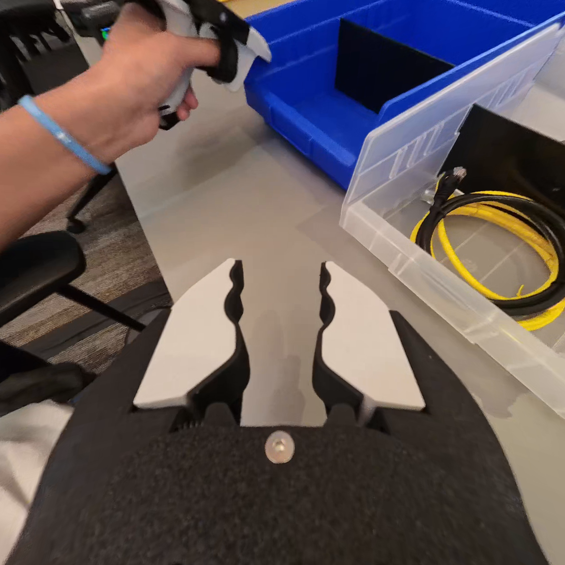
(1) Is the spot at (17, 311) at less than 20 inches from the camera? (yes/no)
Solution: yes
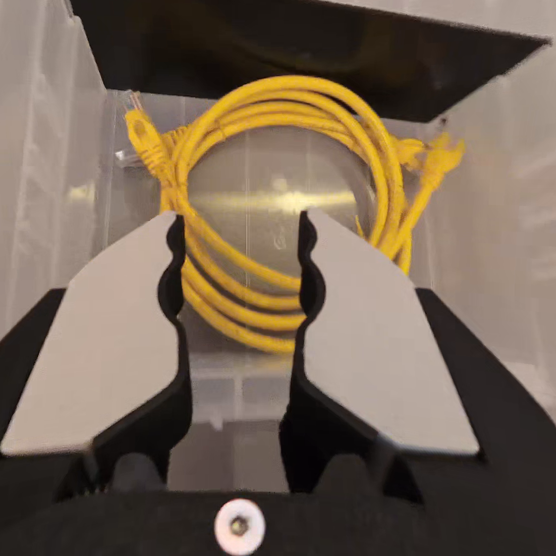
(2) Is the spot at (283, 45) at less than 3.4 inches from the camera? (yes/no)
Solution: no
